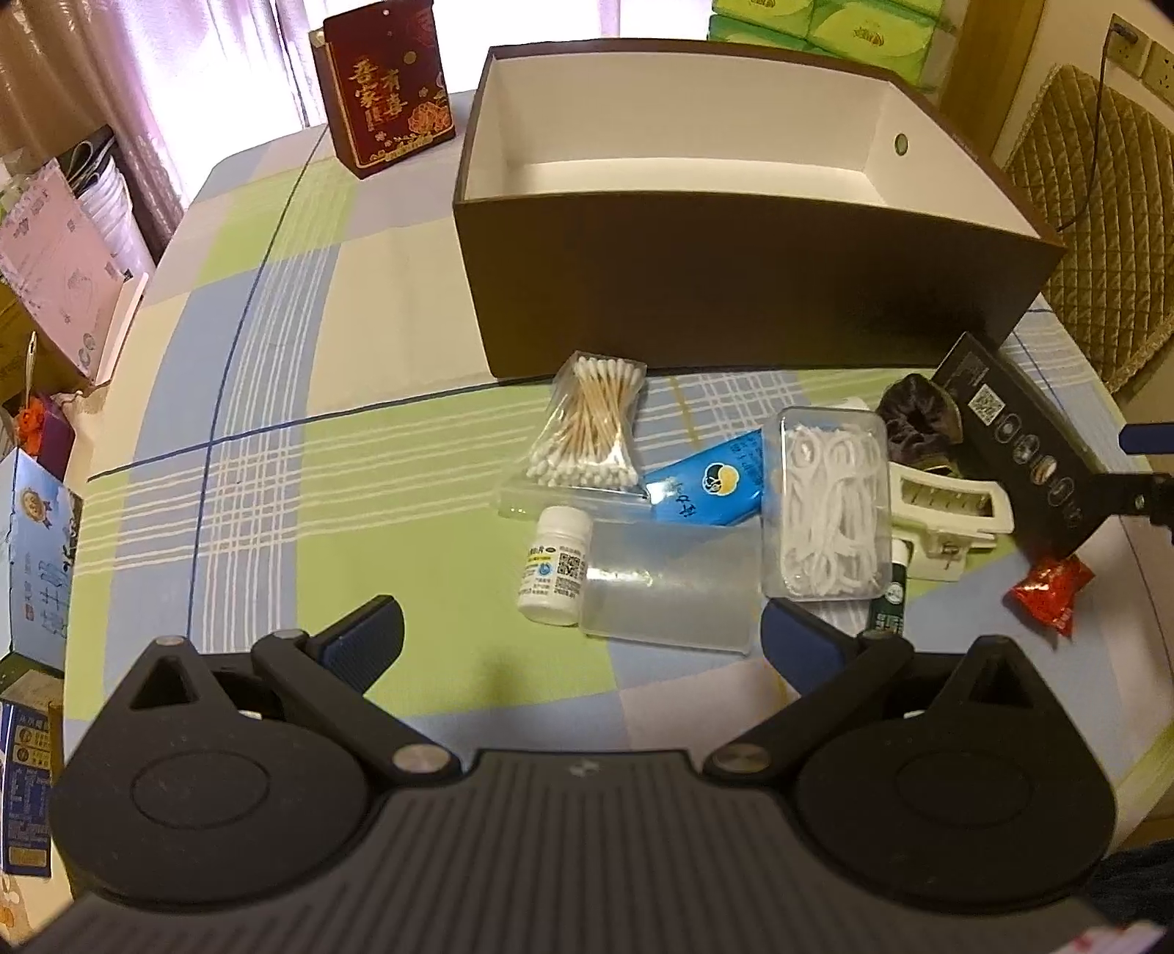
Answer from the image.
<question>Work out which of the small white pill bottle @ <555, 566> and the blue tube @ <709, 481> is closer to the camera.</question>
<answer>In this photo, of the small white pill bottle @ <555, 566> and the blue tube @ <709, 481>, the one closer to the camera is the small white pill bottle.</answer>
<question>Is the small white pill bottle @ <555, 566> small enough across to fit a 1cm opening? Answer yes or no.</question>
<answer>no</answer>
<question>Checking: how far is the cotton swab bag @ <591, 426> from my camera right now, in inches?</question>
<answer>The cotton swab bag @ <591, 426> has a depth from the camera of 10.5in.</answer>
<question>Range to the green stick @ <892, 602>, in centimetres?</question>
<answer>In camera coordinates, the green stick @ <892, 602> has a depth of 22.1cm.</answer>
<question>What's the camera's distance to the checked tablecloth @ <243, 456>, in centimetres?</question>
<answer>In camera coordinates, the checked tablecloth @ <243, 456> has a depth of 28.4cm.</answer>
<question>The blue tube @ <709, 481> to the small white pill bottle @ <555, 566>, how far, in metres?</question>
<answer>The segment joining the blue tube @ <709, 481> and the small white pill bottle @ <555, 566> has a length of 0.089m.</answer>
